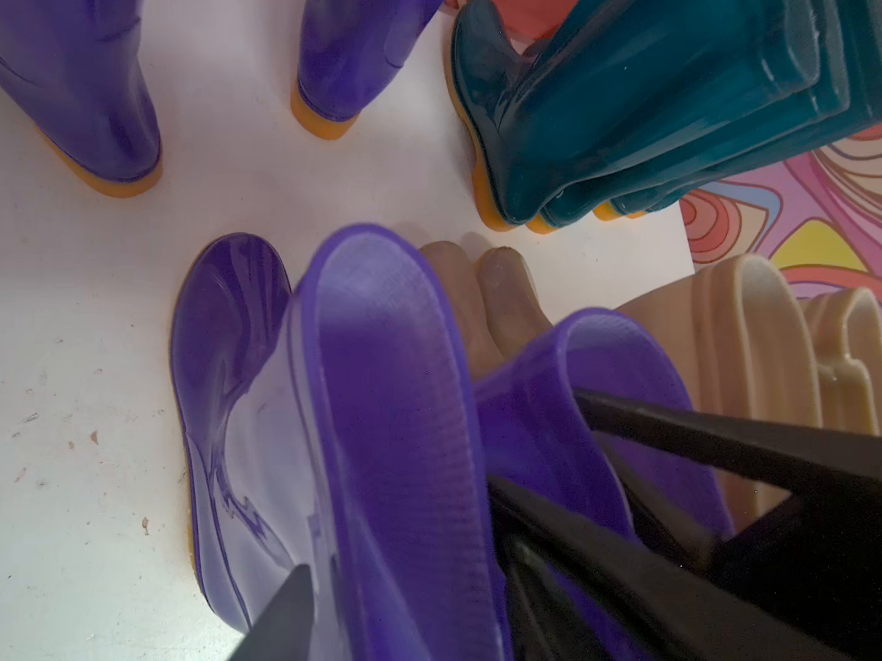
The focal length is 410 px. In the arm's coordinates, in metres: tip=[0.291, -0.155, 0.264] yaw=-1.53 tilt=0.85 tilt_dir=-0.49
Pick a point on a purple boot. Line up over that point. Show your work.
Purple boot: pixel (54, 46)
Going straight down, the gripper lands at: (241, 501)
Error right in the image ≈ -0.113 m
Error up in the image ≈ 0.192 m
Image right, in the arm's axes = (cos(yaw), sin(yaw)) = (cos(-1.53), sin(-1.53)) = (0.041, -0.999)
Image up, in the arm's axes = (-sin(yaw), cos(yaw)) = (0.999, 0.041)
Move = error right × image right + error up × image up = -0.113 × (0.041, -0.999) + 0.192 × (0.999, 0.041) = (0.187, 0.121) m
Goal = tip + move = (0.291, -0.155) + (0.187, 0.121) = (0.478, -0.034) m
Length of the move = √(0.187² + 0.121²) = 0.223 m
Already lined up (within 0.02 m)? 0.223 ≥ 0.02, so no
